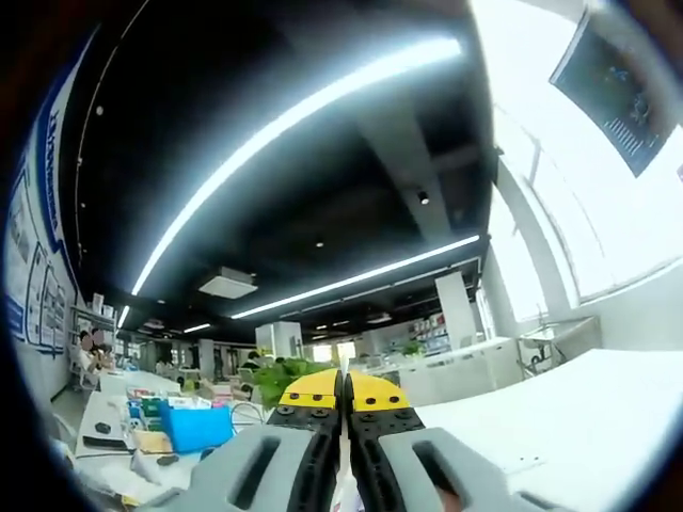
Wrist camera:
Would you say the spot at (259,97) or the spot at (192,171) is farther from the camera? The spot at (192,171).
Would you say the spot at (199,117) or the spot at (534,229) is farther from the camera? The spot at (534,229).
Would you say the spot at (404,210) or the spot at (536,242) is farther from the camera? The spot at (404,210).
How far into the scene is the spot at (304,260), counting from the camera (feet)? Around 12.0 feet.
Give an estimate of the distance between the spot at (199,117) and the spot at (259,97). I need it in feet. Around 2.0 feet.
